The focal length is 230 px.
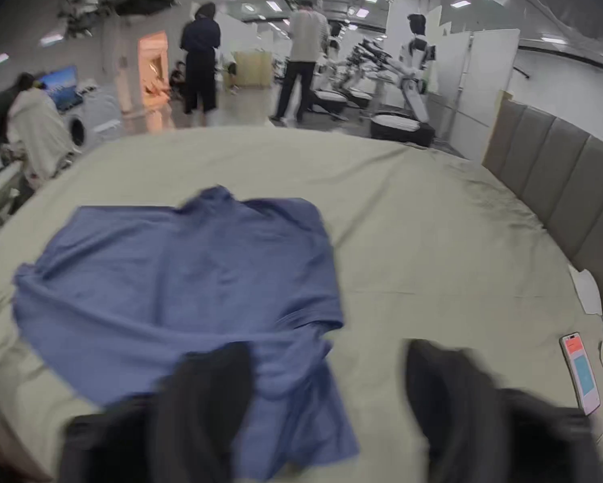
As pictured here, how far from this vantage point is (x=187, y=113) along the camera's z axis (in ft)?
7.043

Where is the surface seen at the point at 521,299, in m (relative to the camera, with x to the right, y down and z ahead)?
(0.374, 0.100, 0.261)

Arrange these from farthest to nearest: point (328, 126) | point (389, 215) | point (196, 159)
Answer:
point (328, 126) → point (196, 159) → point (389, 215)

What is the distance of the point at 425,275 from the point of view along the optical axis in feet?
1.006

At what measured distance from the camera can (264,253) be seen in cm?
32.4

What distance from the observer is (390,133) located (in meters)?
2.081

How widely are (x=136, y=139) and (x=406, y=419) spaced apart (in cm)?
130.6

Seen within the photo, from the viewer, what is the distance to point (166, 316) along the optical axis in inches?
9.47

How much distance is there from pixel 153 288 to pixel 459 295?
433 millimetres

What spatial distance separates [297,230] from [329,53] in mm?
3744

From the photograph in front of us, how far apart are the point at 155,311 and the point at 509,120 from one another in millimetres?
1207

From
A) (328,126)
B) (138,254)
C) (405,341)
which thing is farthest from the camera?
(328,126)

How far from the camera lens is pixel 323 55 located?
277.5 centimetres

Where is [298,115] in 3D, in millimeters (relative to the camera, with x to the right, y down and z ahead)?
(-68, -1705, 2838)

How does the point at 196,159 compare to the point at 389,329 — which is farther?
the point at 196,159

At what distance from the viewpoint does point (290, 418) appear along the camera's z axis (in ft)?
0.553

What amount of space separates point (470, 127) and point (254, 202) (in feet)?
9.877

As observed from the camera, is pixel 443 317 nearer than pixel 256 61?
Yes

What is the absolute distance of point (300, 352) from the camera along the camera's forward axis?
0.708ft

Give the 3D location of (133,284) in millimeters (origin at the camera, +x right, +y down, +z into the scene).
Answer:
(-240, 58, 269)

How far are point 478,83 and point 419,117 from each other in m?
1.006

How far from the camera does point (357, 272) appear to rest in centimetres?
30.9

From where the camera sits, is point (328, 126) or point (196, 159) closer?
point (196, 159)
